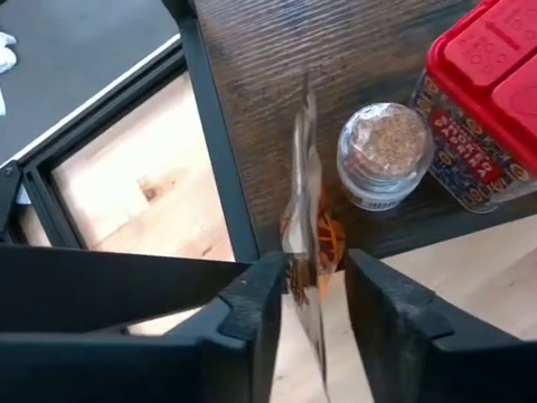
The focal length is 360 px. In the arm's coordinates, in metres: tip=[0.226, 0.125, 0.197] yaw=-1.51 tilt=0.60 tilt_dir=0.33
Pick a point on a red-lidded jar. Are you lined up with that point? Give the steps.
Red-lidded jar: pixel (526, 95)
Where the gripper would land if it went straight down: (333, 281)
Gap right in the picture ≈ 0.070 m
Gap up in the picture ≈ 0.054 m
Picture right, in the arm's axes = (cos(yaw), sin(yaw)) = (cos(-1.51), sin(-1.51)) = (0.061, -0.998)
Picture up, in the arm's axes = (-sin(yaw), cos(yaw)) = (0.998, 0.061)
Move = gap right × picture right + gap up × picture up = 0.070 × (0.061, -0.998) + 0.054 × (0.998, 0.061) = (0.058, -0.067) m
New position = tip + move = (0.226, 0.125) + (0.058, -0.067) = (0.284, 0.058) m
Distance to move = √(0.058² + (-0.067)²) = 0.089 m
Lined up (within 0.02 m)? 0.089 ≥ 0.02, so no
